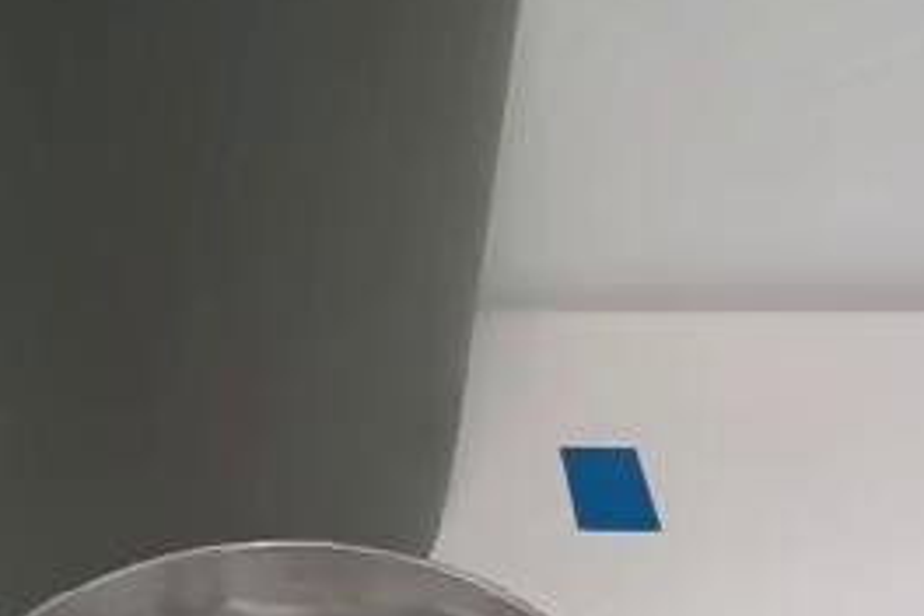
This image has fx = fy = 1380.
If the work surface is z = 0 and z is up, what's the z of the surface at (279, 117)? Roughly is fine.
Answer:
11 cm
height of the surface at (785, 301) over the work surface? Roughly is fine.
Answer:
0 cm
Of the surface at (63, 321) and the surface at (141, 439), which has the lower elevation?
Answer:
the surface at (141, 439)
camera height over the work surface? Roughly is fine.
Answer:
17 cm
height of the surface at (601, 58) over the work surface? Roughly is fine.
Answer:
8 cm
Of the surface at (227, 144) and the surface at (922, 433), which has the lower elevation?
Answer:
the surface at (922, 433)
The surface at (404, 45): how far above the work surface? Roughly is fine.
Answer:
12 cm
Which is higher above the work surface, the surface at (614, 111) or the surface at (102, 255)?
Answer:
the surface at (102, 255)
